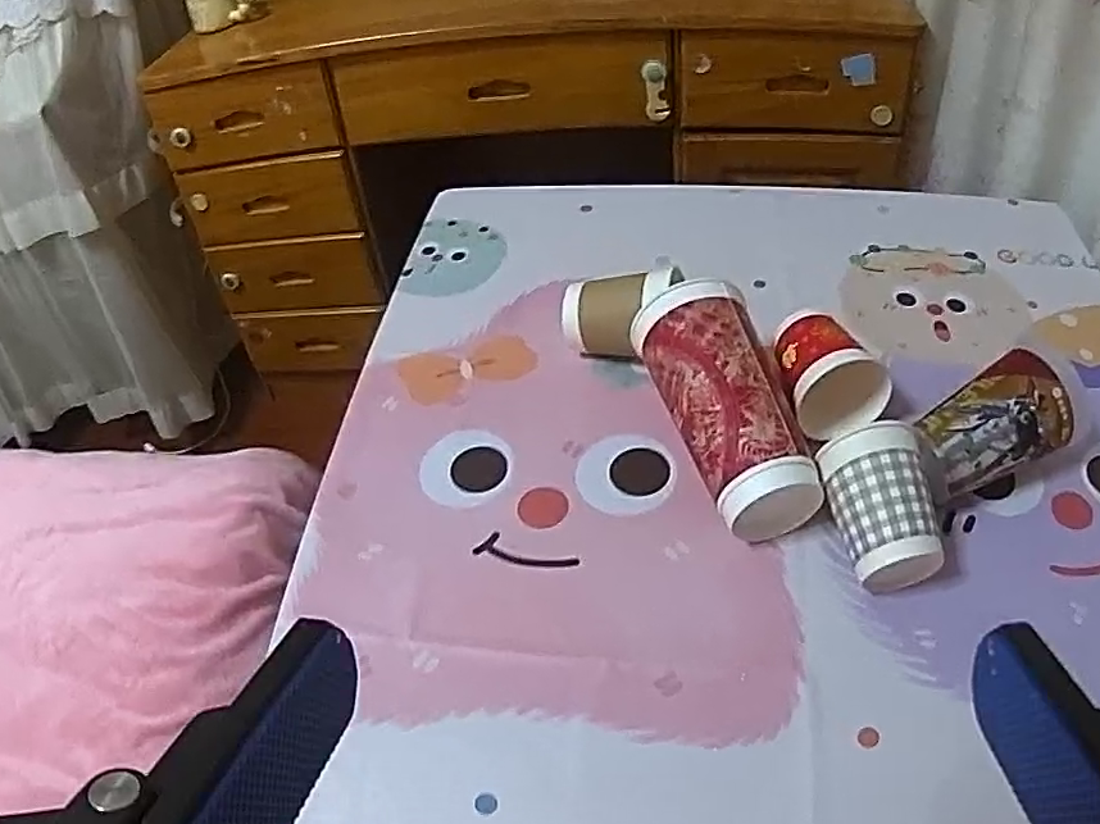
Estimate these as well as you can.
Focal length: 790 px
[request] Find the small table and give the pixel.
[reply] (587, 737)
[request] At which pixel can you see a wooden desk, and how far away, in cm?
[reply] (536, 71), 107.4 centimeters
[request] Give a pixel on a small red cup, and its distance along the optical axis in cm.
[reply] (827, 374), 53.6 centimeters
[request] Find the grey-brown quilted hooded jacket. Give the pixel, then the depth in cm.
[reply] not in this picture
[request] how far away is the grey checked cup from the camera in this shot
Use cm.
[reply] 46.6 centimeters
